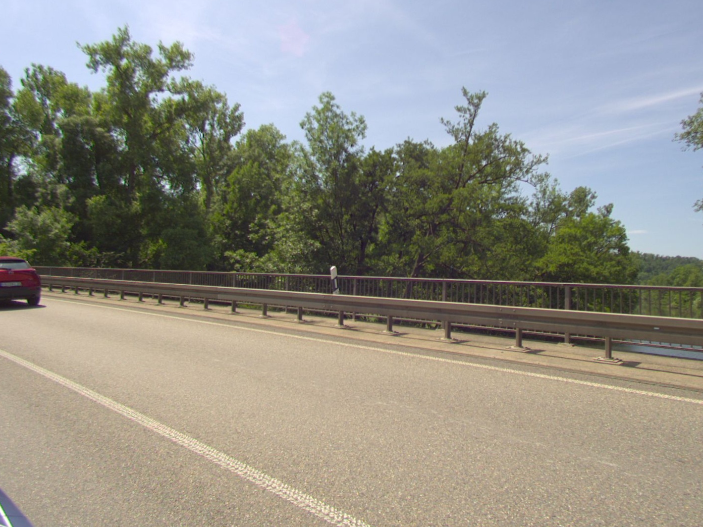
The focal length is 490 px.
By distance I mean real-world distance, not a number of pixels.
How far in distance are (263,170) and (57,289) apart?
2553 inches

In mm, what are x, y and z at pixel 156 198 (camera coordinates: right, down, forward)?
(-21357, -6971, 55962)

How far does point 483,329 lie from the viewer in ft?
29.5

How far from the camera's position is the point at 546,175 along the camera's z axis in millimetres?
25835

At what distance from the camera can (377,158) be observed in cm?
3444

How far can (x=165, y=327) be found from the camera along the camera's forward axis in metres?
11.2

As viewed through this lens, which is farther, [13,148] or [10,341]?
[13,148]

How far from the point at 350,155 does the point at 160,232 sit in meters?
34.9

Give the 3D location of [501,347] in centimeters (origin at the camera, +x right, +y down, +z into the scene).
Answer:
(1528, 828, 4946)

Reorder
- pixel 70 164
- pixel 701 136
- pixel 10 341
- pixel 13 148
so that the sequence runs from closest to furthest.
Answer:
pixel 10 341 → pixel 701 136 → pixel 70 164 → pixel 13 148

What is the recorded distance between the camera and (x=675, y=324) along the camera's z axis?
18.7 ft

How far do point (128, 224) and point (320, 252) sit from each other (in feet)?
122

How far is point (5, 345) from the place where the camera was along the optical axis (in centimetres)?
924

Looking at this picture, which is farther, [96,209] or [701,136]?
[96,209]

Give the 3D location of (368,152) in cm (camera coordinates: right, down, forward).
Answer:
(133, -781, 3565)

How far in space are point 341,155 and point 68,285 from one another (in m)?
15.0

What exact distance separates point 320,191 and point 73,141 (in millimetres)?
43519

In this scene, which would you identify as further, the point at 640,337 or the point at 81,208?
the point at 81,208

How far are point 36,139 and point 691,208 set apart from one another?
92.0m

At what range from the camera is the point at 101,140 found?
61093mm

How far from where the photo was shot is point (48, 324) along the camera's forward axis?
39.9 feet

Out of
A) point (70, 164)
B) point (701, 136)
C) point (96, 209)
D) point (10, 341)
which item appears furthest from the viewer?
point (70, 164)

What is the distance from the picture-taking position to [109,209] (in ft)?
185
